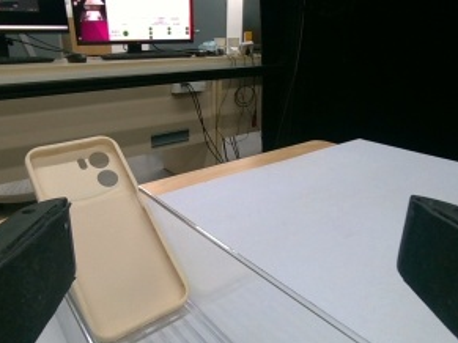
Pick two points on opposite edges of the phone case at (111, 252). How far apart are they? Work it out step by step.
Real size ~ 16.8 cm
Endpoints: (58, 143), (146, 323)
Size in the image = sqrt((146 - 58)**2 + (323 - 143)**2) = 200 px
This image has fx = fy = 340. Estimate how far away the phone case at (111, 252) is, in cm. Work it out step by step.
Depth = focal length * real size / size in the image = 340 * 16.8 / 200 = 28.6 cm
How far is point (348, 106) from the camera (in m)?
1.549
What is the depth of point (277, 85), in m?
1.551
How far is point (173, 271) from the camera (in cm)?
27.8
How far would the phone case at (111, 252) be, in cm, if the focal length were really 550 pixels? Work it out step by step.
Depth = focal length * real size / size in the image = 550 * 16.8 / 200 = 46.2 cm
